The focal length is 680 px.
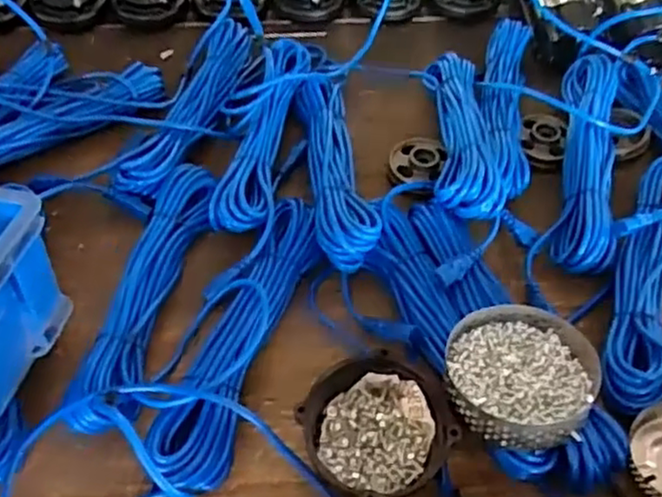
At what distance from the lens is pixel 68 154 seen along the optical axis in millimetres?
919

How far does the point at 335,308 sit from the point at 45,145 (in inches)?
17.79

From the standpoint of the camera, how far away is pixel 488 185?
76.6 cm

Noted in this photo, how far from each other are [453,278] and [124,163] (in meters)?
0.429

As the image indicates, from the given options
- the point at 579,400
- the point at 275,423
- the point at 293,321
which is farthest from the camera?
the point at 293,321

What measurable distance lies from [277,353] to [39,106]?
1.620ft

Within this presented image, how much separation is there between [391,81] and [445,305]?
442 millimetres

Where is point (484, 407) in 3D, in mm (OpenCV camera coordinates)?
(136, 141, 605)

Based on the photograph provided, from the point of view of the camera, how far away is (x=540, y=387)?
62.8 cm

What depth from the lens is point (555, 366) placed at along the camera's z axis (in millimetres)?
645

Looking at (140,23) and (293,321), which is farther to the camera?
(140,23)

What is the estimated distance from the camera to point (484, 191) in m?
0.763

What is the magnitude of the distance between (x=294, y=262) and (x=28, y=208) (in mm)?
288

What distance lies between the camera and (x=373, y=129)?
0.961 metres

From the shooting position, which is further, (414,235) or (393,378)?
(414,235)

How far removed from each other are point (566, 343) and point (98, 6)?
0.923 meters

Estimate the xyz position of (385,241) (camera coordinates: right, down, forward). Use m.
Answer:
(0.062, -0.007, 0.772)

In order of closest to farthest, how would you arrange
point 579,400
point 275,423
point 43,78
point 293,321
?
point 579,400, point 275,423, point 293,321, point 43,78

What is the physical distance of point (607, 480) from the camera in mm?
606

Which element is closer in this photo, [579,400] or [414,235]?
[579,400]

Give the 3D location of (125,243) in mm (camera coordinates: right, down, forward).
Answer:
(-260, -6, 861)

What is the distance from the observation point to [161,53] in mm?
1084

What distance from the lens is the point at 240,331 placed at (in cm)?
69.5
